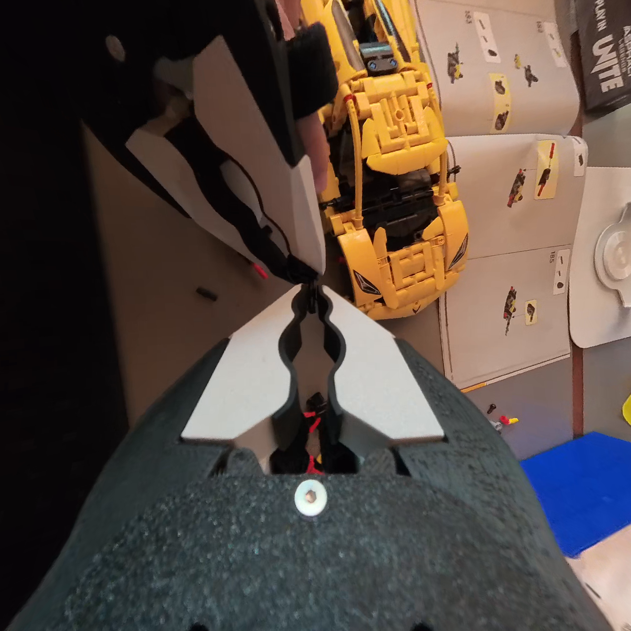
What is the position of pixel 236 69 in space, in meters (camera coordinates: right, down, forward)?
(-0.025, -0.076, 0.082)

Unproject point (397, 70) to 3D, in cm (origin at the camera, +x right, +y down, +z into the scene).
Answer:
(5.6, -16.7, 18.0)

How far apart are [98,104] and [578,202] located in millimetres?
434

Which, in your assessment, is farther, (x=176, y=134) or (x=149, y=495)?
(x=176, y=134)

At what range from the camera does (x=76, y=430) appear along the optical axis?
0.580 ft

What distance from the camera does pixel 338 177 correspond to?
201mm

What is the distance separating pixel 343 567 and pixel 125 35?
145 millimetres

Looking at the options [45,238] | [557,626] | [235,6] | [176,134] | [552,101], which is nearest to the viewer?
[557,626]

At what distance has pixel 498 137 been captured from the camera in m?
0.260

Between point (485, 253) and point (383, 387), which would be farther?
point (485, 253)

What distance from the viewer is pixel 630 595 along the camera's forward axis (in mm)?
247

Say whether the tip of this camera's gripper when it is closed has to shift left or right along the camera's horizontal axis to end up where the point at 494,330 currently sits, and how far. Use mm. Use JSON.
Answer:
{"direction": "right", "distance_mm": 204}

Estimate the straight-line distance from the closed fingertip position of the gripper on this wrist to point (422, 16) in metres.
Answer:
0.295

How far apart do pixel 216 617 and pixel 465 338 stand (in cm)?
31.1

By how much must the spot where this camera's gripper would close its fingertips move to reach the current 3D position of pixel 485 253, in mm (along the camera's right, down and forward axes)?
(183, -52, 131)

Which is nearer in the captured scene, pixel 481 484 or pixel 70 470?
pixel 481 484

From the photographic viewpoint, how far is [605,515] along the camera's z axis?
23.1 centimetres

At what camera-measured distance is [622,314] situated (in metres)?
0.362

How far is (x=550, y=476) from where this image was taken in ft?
0.957

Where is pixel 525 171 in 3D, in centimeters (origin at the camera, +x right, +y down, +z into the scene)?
(21.7, -14.9, 27.4)

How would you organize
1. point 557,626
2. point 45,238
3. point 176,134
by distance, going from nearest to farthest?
1. point 557,626
2. point 176,134
3. point 45,238

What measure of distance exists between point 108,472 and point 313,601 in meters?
0.049

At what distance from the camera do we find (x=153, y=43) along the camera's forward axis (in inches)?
3.21

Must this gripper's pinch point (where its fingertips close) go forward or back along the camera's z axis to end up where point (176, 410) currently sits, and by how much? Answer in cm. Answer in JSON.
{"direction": "back", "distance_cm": 8.2}

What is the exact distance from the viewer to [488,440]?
0.063 m

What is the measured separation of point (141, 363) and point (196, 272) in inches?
3.17

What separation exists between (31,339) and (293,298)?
0.580 ft
